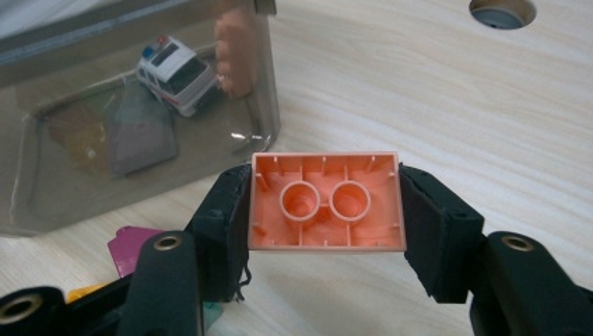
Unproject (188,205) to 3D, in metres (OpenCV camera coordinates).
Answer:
(-0.070, 0.024, 0.199)

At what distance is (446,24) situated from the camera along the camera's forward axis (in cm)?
24.8

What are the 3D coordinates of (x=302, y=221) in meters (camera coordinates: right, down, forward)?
(0.002, 0.015, 0.088)

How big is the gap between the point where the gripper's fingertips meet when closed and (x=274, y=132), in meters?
0.092

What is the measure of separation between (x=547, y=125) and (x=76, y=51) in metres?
0.253

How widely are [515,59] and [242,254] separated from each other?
0.822ft

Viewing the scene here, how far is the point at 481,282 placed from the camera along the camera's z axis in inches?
2.69

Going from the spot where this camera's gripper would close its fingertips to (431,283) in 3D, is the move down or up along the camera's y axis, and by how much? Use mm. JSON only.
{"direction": "down", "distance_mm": 21}

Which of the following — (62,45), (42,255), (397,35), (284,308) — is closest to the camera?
(62,45)

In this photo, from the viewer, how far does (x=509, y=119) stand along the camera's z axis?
20.2 centimetres

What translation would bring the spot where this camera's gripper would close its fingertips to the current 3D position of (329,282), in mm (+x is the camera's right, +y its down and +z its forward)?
(10, 55, 56)

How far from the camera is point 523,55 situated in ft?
0.738

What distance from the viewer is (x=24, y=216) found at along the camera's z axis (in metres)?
0.207

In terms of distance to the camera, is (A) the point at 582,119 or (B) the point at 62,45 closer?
(B) the point at 62,45

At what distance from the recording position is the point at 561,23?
9.27 inches

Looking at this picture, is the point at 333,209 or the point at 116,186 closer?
the point at 333,209

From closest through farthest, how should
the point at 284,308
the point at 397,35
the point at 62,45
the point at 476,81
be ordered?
the point at 62,45 < the point at 284,308 < the point at 476,81 < the point at 397,35

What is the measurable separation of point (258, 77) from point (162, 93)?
0.104 m

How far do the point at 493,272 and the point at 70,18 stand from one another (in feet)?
0.414

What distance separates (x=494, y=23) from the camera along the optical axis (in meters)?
0.253

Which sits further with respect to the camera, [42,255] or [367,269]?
[42,255]

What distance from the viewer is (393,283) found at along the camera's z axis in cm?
16.4

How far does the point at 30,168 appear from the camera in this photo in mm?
228

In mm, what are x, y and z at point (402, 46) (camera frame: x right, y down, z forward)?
(86, -98, 242)

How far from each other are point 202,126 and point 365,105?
121mm

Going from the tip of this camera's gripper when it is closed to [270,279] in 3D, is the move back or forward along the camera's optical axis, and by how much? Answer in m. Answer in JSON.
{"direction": "forward", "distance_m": 0.060}

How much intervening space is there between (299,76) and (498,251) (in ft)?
0.662
